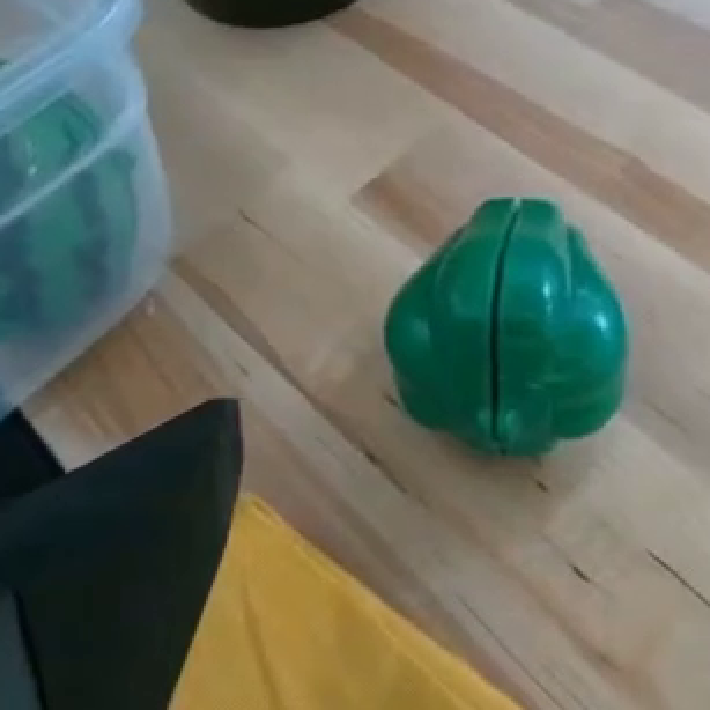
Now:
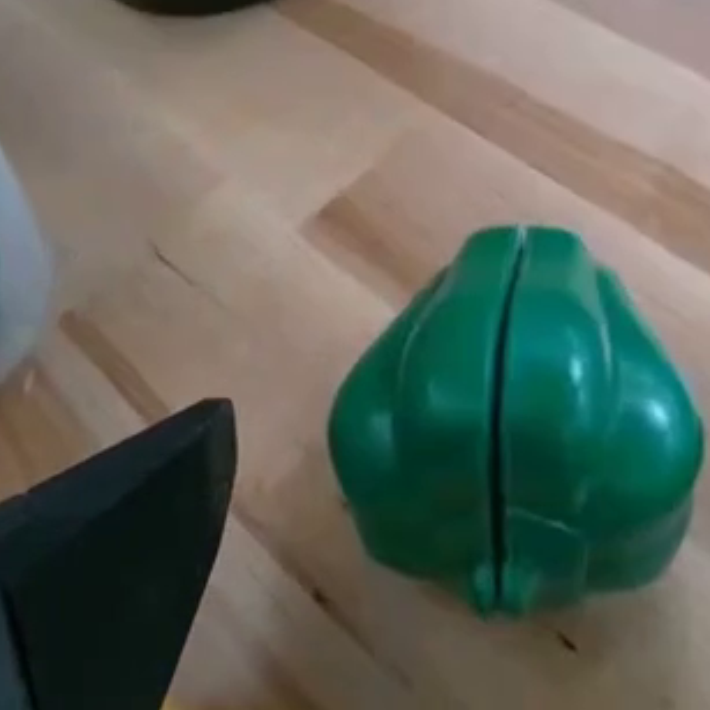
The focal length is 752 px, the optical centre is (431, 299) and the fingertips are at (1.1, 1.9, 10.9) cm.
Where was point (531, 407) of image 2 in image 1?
[517, 312]
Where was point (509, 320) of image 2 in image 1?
[505, 259]
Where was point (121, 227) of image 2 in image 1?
[215, 195]
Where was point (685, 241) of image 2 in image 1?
[638, 213]
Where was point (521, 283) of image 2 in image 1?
[514, 235]
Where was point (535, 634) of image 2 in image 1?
[519, 481]
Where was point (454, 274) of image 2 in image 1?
[468, 230]
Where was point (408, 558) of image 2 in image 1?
[434, 416]
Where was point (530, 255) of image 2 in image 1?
[522, 217]
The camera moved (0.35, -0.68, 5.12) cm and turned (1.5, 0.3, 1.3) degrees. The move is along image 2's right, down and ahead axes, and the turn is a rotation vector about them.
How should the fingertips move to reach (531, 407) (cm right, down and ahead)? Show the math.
In image 1: (517, 312)
Lens distortion: small
Corrected for the turn = (517, 312) rotated by (-1.5, -0.3, -1.3) degrees = (514, 330)
Shift in y = 330 - 407 = -77 px
Pixels from centre = 330 - 299 = 31 px
Depth = (focal length × move down - pixels from centre × move ahead) / shift = (752 × (-0.68) - 31 × 5.12) / (-77) = (-511.36 - 158.72) / (-77) = -670.08 / (-77) = 8.7 cm
Right of the camera = (x - centre x) × depth / focal length = (531 - 431) × 8.7 / 752 = 1.2 cm
Down from the camera = (y - centre y) × depth / focal length = (407 - 299) × 8.7 / 752 = 1.2 cm
Offset = (right, down, depth) - fingertips = (1.2, 1.2, 8.7) - (1.1, 1.9, 10.9) = (0.1, -0.7, -2.2) cm
Between the fingers? maybe
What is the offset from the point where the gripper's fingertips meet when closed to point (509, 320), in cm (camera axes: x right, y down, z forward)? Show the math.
In image 1: (505, 259)
Lens distortion: small
Corrected for the turn = (505, 259) rotated by (-1.5, -0.3, -1.3) degrees = (500, 277)
Shift in y = 277 - 320 = -43 px
Pixels from centre = 277 - 299 = -22 px
Depth = (focal length × move down - pixels from centre × move ahead) / shift = (752 × (-0.68) - (-22) × 5.12) / (-43) = (-511.36 - (-112.64)) / (-43) = -398.72 / (-43) = 9.3 cm
Right of the camera = (x - centre x) × depth / focal length = (509 - 431) × 9.3 / 752 = 1.0 cm
Down from the camera = (y - centre y) × depth / focal length = (320 - 299) × 9.3 / 752 = 0.3 cm
Offset = (right, down, depth) - fingertips = (1.0, 0.3, 9.3) - (1.1, 1.9, 10.9) = (-0.1, -1.6, -1.6) cm
Between the fingers? no
